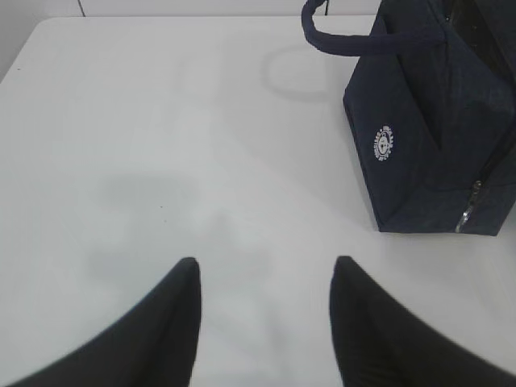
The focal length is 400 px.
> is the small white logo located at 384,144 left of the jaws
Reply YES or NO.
NO
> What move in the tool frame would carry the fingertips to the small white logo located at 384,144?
right: 12.5 centimetres, down: 3.8 centimetres, forward: 28.9 centimetres
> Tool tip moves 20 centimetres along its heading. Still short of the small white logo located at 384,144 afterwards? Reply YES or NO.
YES
